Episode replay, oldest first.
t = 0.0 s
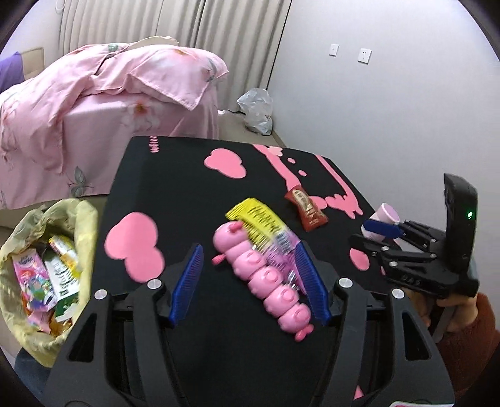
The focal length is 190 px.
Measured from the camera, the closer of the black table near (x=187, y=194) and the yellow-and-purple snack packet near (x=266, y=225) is the yellow-and-purple snack packet.
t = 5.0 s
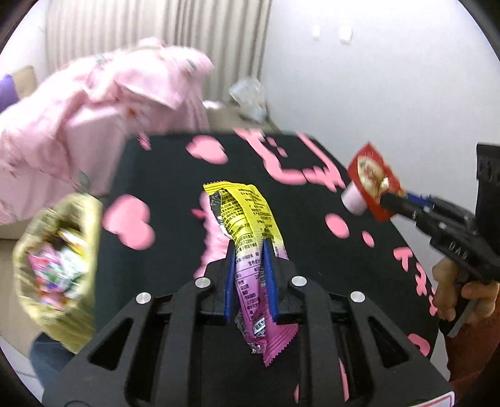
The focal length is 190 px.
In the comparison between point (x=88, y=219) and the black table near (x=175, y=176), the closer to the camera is point (x=88, y=219).
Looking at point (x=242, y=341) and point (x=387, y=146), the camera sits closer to point (x=242, y=341).
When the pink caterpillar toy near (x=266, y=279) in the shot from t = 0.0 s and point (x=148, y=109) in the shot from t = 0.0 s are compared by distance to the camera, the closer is the pink caterpillar toy near (x=266, y=279) in the shot from t = 0.0 s.
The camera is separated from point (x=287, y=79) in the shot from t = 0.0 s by 1506 millimeters.
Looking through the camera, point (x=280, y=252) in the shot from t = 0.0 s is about 203 millimeters away.
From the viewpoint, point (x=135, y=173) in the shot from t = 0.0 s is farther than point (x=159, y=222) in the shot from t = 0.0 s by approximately 42 millimeters.
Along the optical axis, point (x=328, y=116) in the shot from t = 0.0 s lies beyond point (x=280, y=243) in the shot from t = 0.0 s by 822 millimeters.
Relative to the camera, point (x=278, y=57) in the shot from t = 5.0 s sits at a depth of 1394 millimeters.
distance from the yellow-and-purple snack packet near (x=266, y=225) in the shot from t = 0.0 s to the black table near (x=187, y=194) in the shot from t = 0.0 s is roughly 116 millimeters
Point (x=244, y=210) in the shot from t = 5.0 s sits 120 millimeters from the camera.
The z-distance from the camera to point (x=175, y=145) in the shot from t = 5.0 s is 363 millimeters.
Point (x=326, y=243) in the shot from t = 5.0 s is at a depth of 263 millimeters.
